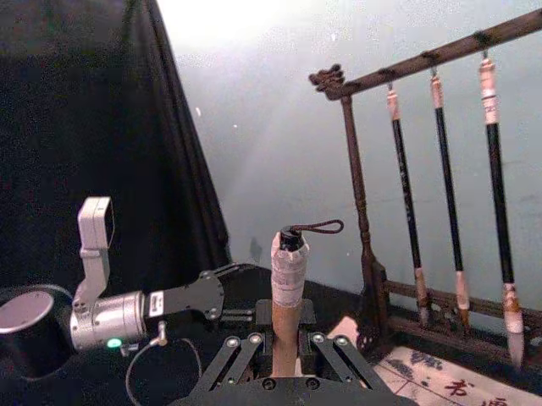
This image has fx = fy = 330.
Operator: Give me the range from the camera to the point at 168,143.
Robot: The point at 168,143 sits about 0.968 m away.
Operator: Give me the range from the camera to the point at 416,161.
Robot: The point at 416,161 sits about 0.460 m away.
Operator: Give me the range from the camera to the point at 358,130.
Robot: The point at 358,130 sits about 0.526 m away.
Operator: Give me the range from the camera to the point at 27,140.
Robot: The point at 27,140 sits about 0.810 m away.
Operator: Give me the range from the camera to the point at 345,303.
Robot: The point at 345,303 sits about 0.595 m away.
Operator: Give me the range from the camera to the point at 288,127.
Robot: The point at 288,127 sits about 0.662 m away.
